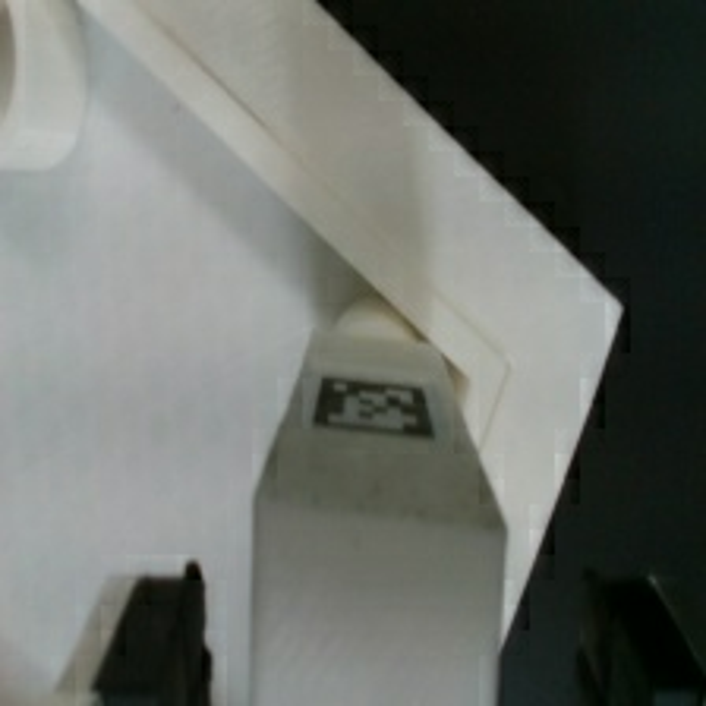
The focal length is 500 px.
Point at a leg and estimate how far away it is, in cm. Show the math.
Location: (379, 521)
Endpoints: (260, 501), (493, 501)
Size in pixels = 493 - 260 = 233 px
Actual size ~ 3.0 cm
Distance = focal length * actual size / size in pixels = 500 * 3.0 / 233 = 6.4 cm
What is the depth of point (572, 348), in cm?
12.4
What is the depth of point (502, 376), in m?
0.126
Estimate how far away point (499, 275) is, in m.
0.123
